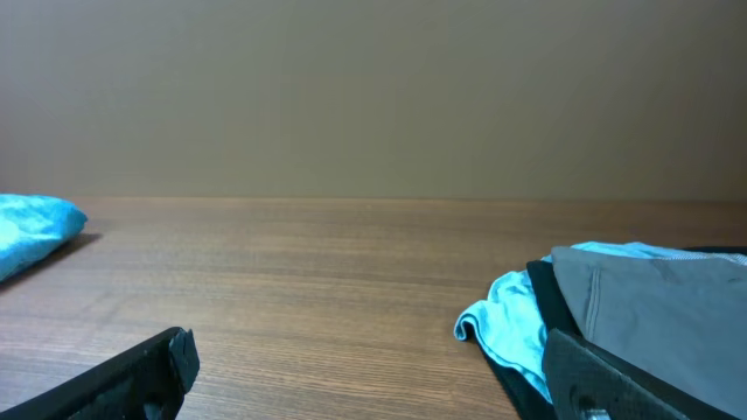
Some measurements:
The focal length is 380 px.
From the wrist camera, does the pale blue cloth at x=507, y=321 show up left or right of the gripper?
right
Would you say the shorts at x=665, y=305 is left or right of the gripper?
right
